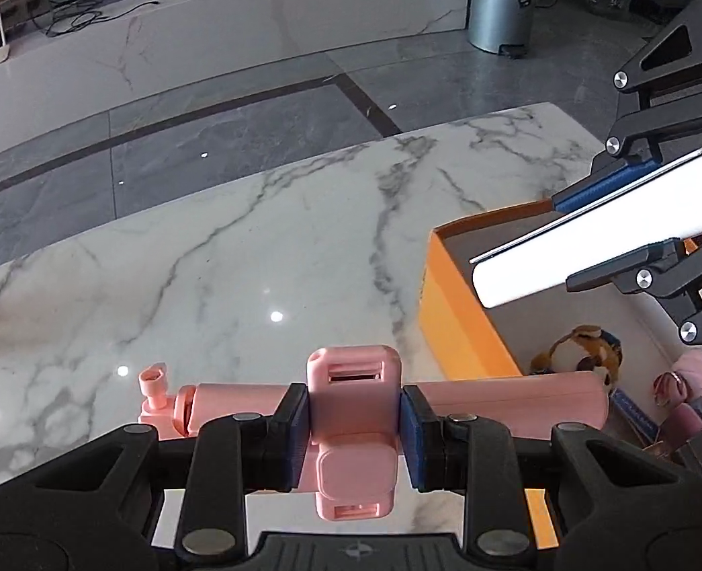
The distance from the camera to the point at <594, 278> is 185 millimeters.
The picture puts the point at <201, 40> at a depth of 1563 millimeters.
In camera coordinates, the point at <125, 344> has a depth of 462 millimeters.
